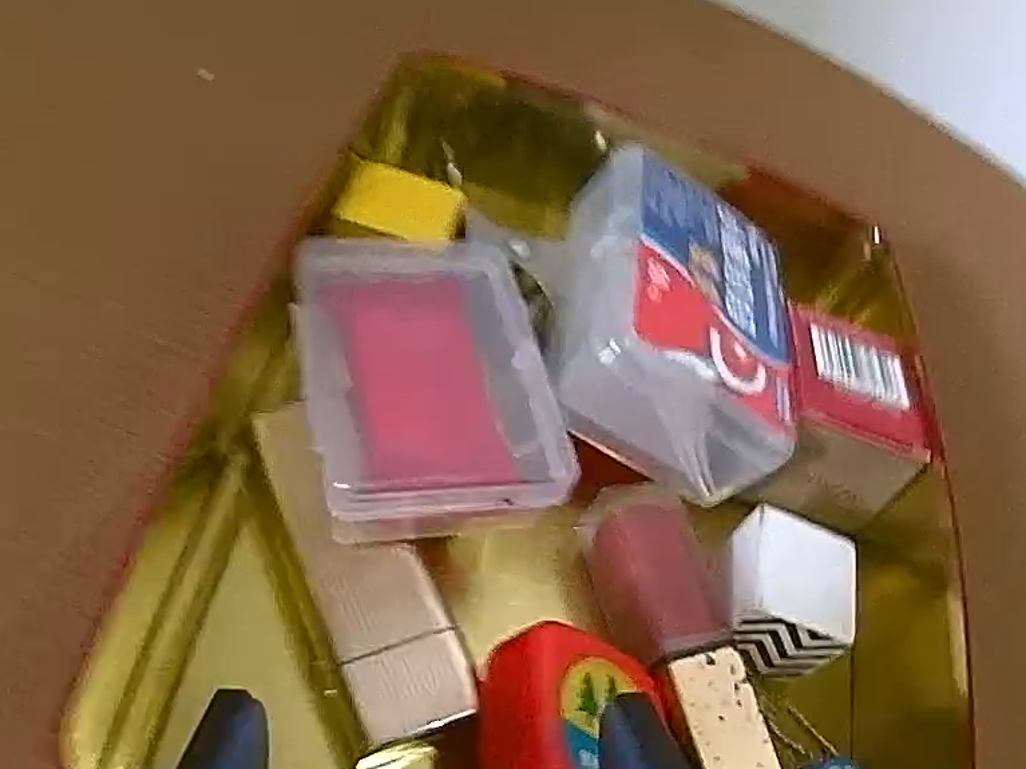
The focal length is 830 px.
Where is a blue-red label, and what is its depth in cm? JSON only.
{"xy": [693, 314], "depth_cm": 20.8}
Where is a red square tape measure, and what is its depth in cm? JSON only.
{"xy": [539, 749], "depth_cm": 16.1}
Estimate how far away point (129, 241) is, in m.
0.268
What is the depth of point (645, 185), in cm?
23.0
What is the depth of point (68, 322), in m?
0.245
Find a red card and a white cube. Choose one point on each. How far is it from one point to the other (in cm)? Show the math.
Red card: at (432, 395), depth ≈ 19.9 cm
White cube: at (796, 589), depth ≈ 20.1 cm
Gap across the image ≈ 10.7 cm
Depth gap = 20.1 - 19.9 = 0.2 cm
Distance = √(gap across the image² + depth gap²) = √(10.7² + 0.2²) = 10.7 cm
